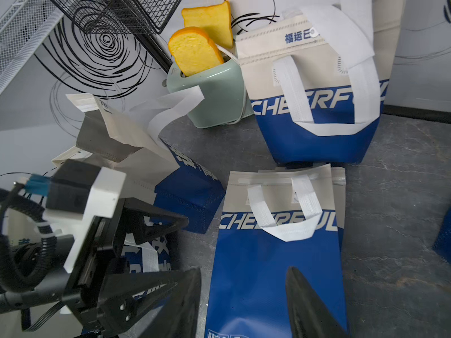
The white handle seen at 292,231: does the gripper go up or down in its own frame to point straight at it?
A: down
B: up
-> A
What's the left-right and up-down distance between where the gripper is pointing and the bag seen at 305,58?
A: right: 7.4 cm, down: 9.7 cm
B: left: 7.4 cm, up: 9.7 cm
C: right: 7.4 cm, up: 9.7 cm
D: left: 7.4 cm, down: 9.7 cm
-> C
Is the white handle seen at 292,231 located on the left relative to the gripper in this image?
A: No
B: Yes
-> A
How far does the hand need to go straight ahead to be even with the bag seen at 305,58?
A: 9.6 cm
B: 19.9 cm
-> B
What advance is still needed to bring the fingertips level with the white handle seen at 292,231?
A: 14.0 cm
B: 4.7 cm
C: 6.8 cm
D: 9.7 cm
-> A
